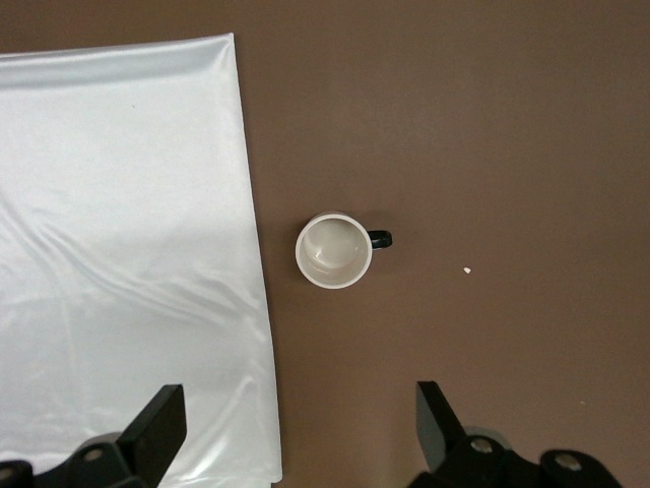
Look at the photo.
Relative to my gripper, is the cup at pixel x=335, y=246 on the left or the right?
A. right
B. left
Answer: A. right
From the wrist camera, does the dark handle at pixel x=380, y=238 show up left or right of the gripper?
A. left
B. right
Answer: B. right
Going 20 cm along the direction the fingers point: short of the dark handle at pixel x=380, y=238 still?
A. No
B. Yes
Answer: B. Yes
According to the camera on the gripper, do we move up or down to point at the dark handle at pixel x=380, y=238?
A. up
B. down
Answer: A. up
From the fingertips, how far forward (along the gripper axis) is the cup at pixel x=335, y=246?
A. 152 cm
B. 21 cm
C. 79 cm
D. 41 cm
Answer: D. 41 cm
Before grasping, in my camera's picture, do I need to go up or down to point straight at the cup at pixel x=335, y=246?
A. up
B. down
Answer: A. up
